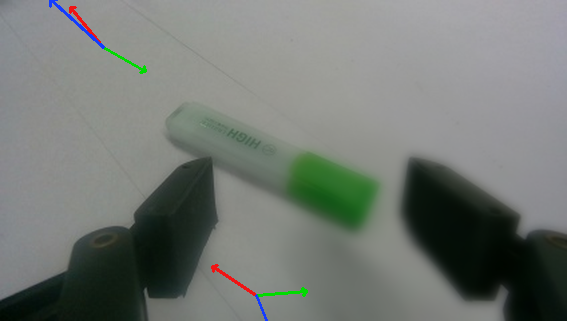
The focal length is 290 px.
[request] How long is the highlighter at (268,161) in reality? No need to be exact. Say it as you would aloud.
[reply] one hundred eighteen millimetres
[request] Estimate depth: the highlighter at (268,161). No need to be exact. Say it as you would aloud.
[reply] one hundred forty-six millimetres
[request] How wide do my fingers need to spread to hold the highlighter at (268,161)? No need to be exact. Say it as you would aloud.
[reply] twenty-five millimetres
